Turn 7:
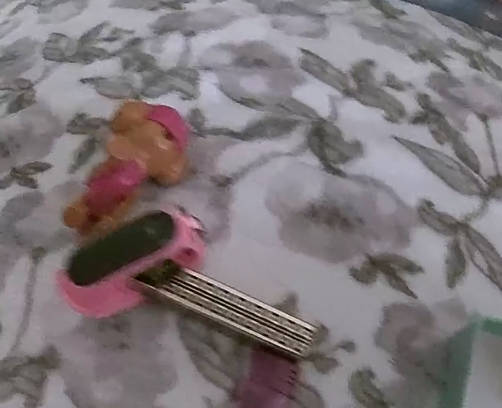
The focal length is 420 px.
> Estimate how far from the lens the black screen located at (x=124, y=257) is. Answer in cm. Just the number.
14.8
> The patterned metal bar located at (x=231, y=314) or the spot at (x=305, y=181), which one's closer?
patterned metal bar located at (x=231, y=314)
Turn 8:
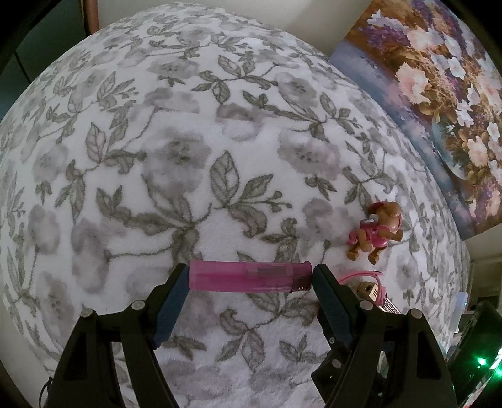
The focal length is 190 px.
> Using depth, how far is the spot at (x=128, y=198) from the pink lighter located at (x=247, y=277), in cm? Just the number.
11.8
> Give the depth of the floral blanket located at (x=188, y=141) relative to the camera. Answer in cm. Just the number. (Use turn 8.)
16.5
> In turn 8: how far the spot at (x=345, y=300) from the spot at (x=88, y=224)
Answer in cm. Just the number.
19.9
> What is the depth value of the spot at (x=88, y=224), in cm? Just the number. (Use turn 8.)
12.7
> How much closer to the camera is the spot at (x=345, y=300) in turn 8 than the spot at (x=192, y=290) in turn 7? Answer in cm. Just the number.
9.0
